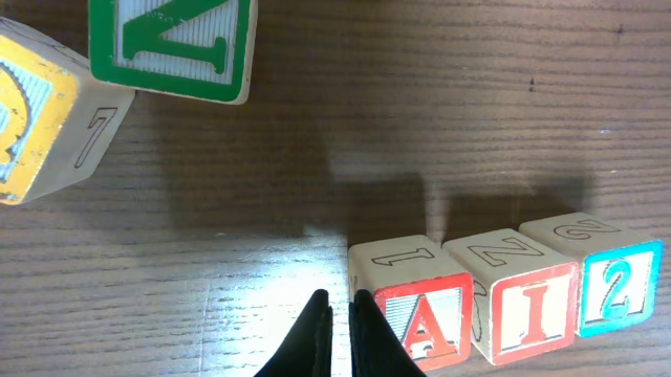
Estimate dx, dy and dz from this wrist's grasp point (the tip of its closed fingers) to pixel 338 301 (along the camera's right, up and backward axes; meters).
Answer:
(0.001, -0.007, -0.028)

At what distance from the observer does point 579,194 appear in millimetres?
133

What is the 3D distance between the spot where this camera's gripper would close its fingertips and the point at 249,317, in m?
0.039

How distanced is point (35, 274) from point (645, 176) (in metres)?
0.222

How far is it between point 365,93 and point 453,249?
6.1 cm

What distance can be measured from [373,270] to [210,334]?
0.062 metres

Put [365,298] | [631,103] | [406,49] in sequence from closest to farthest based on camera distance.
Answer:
1. [365,298]
2. [406,49]
3. [631,103]

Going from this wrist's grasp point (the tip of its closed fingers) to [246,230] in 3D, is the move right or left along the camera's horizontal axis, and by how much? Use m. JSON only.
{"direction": "left", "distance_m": 0.028}

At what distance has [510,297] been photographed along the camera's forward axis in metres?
0.100

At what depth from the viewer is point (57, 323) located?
105 millimetres

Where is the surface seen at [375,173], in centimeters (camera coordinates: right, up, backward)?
(1.3, 0.5, -11.4)

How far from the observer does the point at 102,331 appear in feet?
0.356

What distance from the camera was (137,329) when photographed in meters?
0.111

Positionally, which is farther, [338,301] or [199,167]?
[338,301]

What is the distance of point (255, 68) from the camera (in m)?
0.099

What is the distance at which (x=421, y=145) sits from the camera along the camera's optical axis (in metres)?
0.115

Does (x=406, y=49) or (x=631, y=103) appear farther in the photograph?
(x=631, y=103)

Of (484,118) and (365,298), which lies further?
(484,118)

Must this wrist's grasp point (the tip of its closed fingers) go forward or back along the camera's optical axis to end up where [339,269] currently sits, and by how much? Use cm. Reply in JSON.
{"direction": "forward", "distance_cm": 2.5}

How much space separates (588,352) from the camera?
15.6cm

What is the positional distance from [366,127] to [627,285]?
0.323ft

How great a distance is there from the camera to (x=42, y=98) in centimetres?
6.5

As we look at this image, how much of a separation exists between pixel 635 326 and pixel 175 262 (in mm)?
202

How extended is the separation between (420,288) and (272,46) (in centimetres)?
8.1

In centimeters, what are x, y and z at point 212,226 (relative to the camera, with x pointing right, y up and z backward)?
(-4.0, -1.2, -10.8)

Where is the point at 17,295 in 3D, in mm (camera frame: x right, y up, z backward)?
(-96, -32, -101)

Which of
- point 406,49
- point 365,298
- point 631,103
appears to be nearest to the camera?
point 365,298
